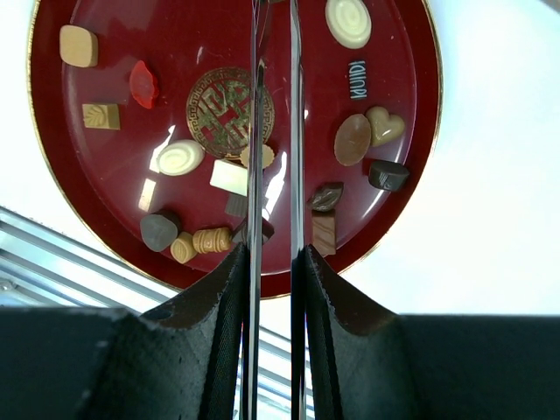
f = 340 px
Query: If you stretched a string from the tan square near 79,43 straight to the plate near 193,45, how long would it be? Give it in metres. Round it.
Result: 0.09 m
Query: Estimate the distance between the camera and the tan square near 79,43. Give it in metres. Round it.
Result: 0.25 m
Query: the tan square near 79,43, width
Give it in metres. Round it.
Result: 0.03 m
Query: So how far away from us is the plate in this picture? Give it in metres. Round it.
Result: 0.25 m
